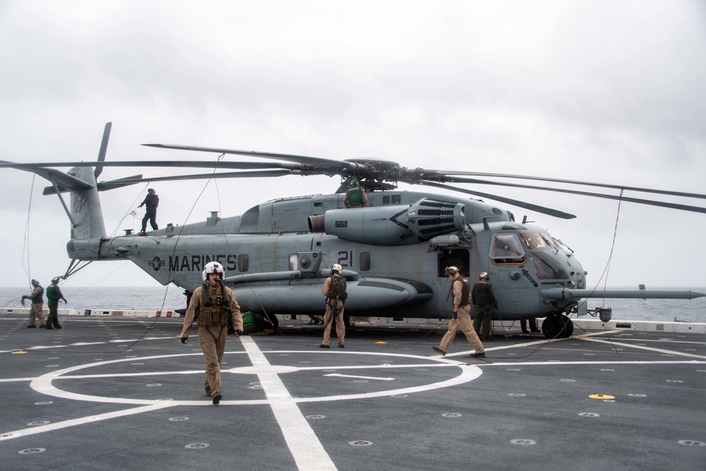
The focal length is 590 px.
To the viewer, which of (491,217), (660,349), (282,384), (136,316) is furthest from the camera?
(136,316)

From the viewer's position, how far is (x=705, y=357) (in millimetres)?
12258

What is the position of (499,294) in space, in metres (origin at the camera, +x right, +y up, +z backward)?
(4.15, -1.68, -16.77)

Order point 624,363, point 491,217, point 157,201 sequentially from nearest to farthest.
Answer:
point 624,363 < point 491,217 < point 157,201

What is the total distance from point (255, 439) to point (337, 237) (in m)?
13.0

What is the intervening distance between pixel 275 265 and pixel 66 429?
13033 millimetres

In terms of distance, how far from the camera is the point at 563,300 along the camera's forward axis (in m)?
16.2

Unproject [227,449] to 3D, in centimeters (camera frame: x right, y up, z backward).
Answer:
(-122, -208, -575)

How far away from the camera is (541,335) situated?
1838cm

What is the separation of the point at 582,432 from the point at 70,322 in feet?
82.1

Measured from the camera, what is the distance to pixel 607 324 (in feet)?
73.0

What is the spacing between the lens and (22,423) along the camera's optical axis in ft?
22.3

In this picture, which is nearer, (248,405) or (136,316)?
(248,405)

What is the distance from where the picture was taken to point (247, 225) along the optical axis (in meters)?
21.0

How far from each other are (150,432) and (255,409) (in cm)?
147

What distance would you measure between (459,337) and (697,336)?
24.6 feet

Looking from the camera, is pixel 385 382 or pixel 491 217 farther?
pixel 491 217

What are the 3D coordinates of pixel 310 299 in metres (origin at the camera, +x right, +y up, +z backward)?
(-1.28, -1.96, -18.05)

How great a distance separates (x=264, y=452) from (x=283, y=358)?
693 centimetres

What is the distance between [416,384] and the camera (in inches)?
361

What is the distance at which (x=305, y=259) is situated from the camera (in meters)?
19.0

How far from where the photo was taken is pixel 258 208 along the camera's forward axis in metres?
21.0

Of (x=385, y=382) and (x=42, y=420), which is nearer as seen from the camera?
(x=42, y=420)
